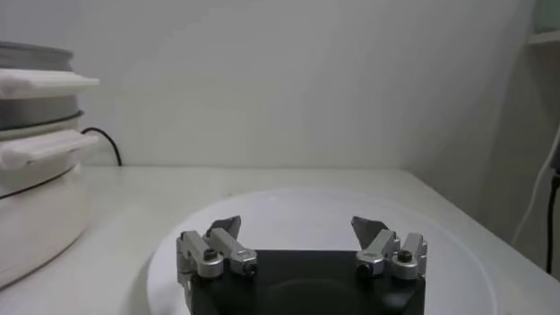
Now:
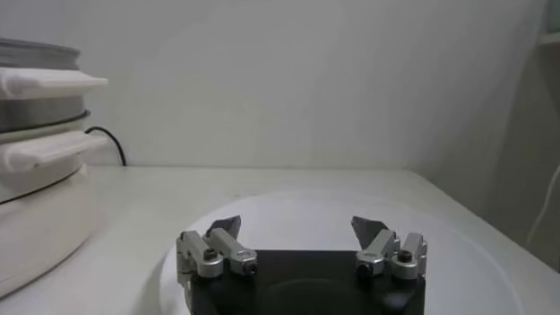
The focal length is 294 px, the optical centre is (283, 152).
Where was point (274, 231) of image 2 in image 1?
[264, 228]
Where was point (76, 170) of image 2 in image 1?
[70, 169]
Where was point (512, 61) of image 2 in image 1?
[501, 62]
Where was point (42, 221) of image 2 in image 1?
[35, 217]
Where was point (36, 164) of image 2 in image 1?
[28, 161]
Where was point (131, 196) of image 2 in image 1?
[125, 195]
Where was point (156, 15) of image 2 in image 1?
[150, 17]
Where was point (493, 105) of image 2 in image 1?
[483, 105]
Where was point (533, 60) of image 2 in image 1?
[521, 61]
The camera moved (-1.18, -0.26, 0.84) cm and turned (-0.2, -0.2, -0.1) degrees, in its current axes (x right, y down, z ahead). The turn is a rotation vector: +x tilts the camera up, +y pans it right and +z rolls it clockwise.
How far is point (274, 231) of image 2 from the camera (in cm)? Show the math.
Match in image 1: (264, 228)
Lens distortion: small
With the camera's turn undone = (264, 228) rotated by (0.2, 0.2, 0.1) degrees = (265, 227)
Parallax in x = 265 - 274 = -9 px, too small to triangulate
Estimated depth ~ 38.6 cm
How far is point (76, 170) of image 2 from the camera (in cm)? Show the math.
Match in image 1: (70, 169)
Lens distortion: small
With the camera's turn undone = (70, 169) rotated by (0.2, 0.2, 0.1) degrees = (72, 168)
Parallax in x = 72 - 76 = -4 px, too small to triangulate
Estimated depth ~ 32.8 cm
